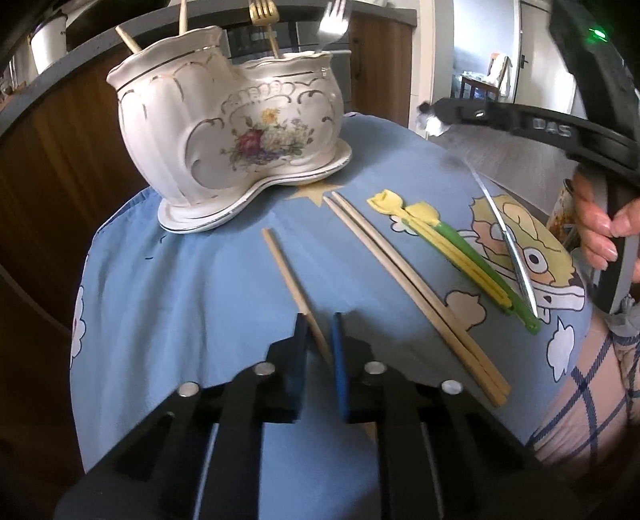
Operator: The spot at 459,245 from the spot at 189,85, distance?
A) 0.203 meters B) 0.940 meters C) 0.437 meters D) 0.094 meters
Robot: A)
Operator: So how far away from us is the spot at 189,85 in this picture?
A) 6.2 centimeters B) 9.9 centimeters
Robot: B)
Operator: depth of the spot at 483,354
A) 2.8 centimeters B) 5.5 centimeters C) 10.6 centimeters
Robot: C)
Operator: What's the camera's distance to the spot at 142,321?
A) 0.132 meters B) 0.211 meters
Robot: A)
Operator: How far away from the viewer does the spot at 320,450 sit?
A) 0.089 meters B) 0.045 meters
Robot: A)
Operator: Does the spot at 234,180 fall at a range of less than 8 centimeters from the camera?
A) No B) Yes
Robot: A)
